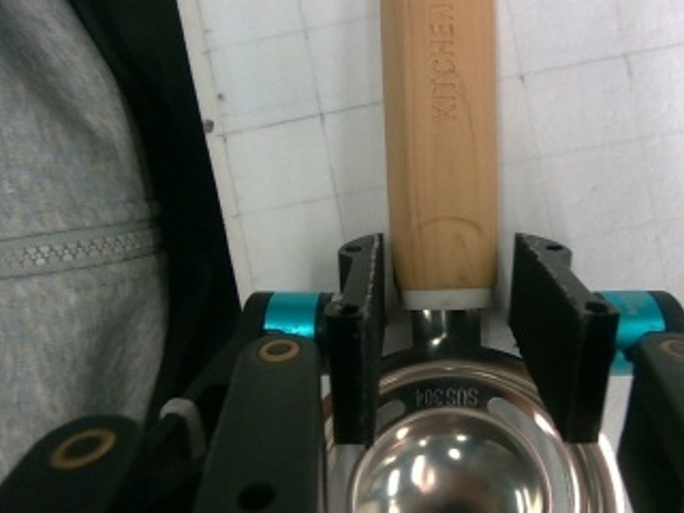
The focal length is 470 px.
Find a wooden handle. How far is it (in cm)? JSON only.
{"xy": [441, 129], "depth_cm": 8.8}
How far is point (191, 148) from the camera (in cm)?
17.2
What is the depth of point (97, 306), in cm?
15.2
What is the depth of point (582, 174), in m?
0.11
